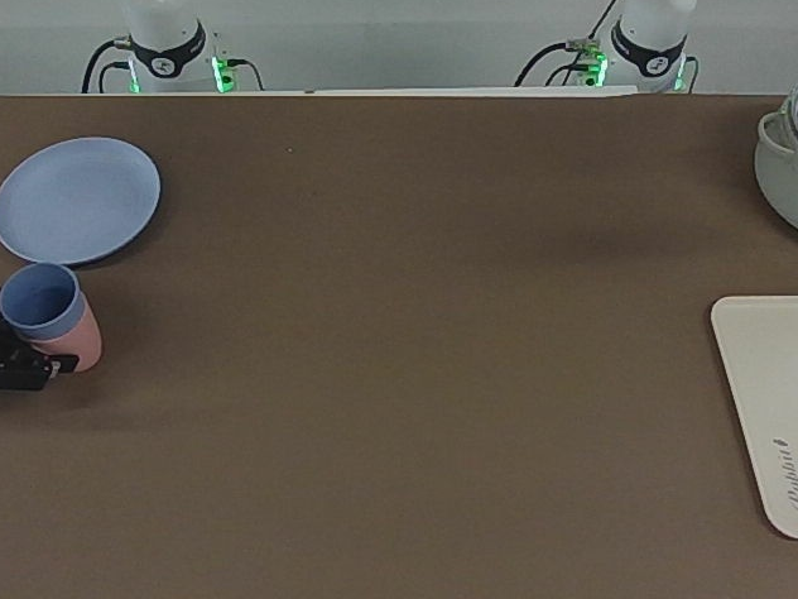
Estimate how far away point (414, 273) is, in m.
1.050
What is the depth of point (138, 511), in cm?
86.0
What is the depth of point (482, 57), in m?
1.999
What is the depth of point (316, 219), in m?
1.104
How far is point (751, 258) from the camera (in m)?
1.071
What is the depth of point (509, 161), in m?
1.171
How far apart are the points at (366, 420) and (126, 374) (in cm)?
30.3
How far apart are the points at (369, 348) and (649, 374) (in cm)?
35.3
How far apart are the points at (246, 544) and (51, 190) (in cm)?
59.1
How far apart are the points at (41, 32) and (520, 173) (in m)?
1.324
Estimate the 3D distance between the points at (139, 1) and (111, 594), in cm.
83.3
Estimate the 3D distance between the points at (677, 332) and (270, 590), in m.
0.583
